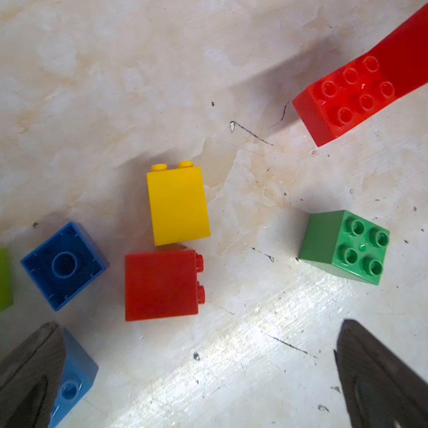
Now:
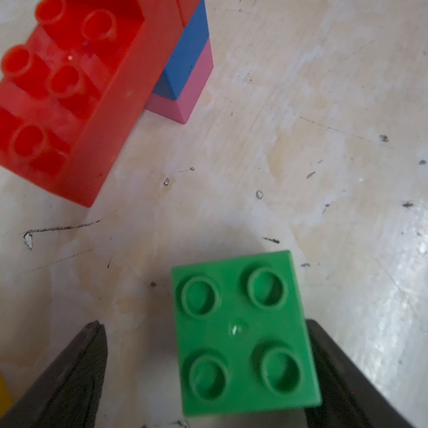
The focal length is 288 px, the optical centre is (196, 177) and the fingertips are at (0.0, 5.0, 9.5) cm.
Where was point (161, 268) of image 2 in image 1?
[292, 189]
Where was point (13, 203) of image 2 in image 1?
[231, 100]
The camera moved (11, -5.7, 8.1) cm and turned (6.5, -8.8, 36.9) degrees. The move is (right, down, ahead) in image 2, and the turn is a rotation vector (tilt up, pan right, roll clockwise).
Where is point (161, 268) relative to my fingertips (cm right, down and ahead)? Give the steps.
Same point in image 1: (292, 189)
Lens distortion: small
Without the rotation = (292, 189) rotated by (-6.5, 8.8, -36.9) degrees = (338, 143)
Parallax in x = 338 - 161 = 177 px
Pixels from centre = 338 - 196 = 142 px
Depth = (focal length × move right - pixels from centre × move ahead) / parallax = (288 × 11 - 142 × 8.1) / 177 = (3168 - 1150.2) / 177 = 2017.8 / 177 = 11.4 cm
Right of the camera ≈ -1.4 cm
Down from the camera ≈ 3.4 cm
From the fingertips = (right, down, depth) - fingertips = (-1.4, 3.4, 11.4) - (0.0, 5.0, 9.5) = (-1.4, -1.6, 1.9) cm
Would closing now pinch that exact spot? no
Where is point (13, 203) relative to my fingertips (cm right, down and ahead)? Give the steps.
Same point in image 1: (231, 100)
Lens distortion: small
Without the rotation = (231, 100) rotated by (-6.5, 8.8, -36.9) degrees = (229, 112)
Parallax in x = 229 - 13 = 216 px
Pixels from centre = 229 - 196 = 33 px
Depth = (focal length × move right - pixels from centre × move ahead) / parallax = (288 × 11 - 33 × 8.1) / 216 = (3168 - 267.3) / 216 = 2900.7 / 216 = 13.4 cm
Right of the camera = (x - centre x) × depth / focal length = (13 - 196) × 13.4 / 288 = -8.5 cm
Down from the camera = (y - centre y) × depth / focal length = (203 - 177) × 13.4 / 288 = 1.2 cm
From the fingertips = (right, down, depth) - fingertips = (-8.5, 1.2, 13.4) - (0.0, 5.0, 9.5) = (-8.5, -3.8, 3.9) cm
Would closing now pinch that exact spot? no
